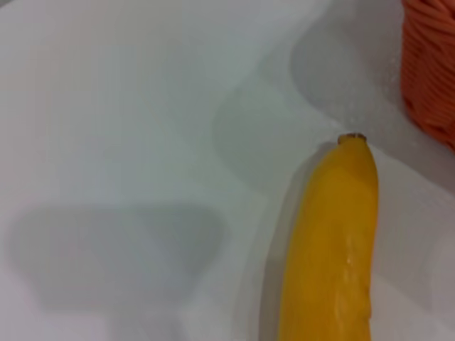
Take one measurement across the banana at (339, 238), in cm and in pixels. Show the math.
Physical size ≈ 3.6 cm
Edges: (291, 236), (374, 241)
Size in the image = √((374 − 291)² + (241 − 236)²) = 83 px
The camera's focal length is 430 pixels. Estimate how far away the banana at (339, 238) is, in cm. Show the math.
Distance from the camera = focal length × physical size ÷ size in the image = 430 × 3.6 ÷ 83 = 18.7 cm
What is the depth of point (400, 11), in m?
0.287
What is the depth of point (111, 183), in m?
0.233
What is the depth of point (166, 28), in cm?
27.4
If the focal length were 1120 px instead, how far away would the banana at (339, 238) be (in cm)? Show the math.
Distance from the camera = focal length × physical size ÷ size in the image = 1120 × 3.6 ÷ 83 = 48.6 cm
